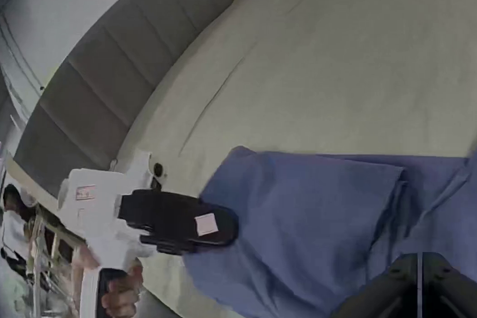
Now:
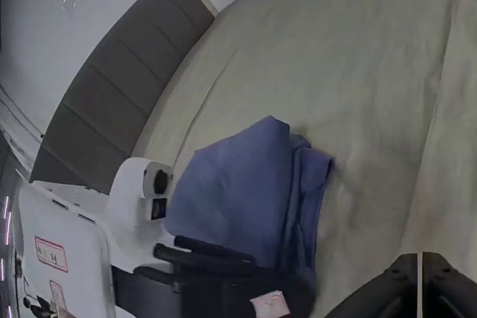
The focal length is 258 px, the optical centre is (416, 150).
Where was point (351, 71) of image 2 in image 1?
[400, 89]
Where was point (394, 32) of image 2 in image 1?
[446, 54]
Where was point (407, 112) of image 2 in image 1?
[465, 144]
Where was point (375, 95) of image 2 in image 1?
[429, 120]
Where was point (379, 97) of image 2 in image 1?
[434, 123]
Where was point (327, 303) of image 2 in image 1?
out of view
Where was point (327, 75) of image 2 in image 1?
[371, 88]
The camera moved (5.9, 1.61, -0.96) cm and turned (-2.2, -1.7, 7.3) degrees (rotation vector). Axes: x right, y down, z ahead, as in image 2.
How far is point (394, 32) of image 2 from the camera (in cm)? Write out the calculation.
Same point in image 1: (446, 54)
Lens distortion: too large to triangulate
Depth: about 31.3 cm
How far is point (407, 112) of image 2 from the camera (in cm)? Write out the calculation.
Same point in image 1: (465, 144)
Lens distortion: small
Corrected for the turn = (465, 144) rotated by (2.2, 1.7, -7.3) degrees = (471, 127)
Disparity in x = 471 - 407 = 64 px
Pixels from centre = 471 - 416 = 55 px
Depth = (focal length * move right - pixels from centre * move ahead) / disparity = (258 * 5.9 - 55 * (-0.96)) / 64 = (1522.2 - (-52.8)) / 64 = 1575 / 64 = 24.6 cm
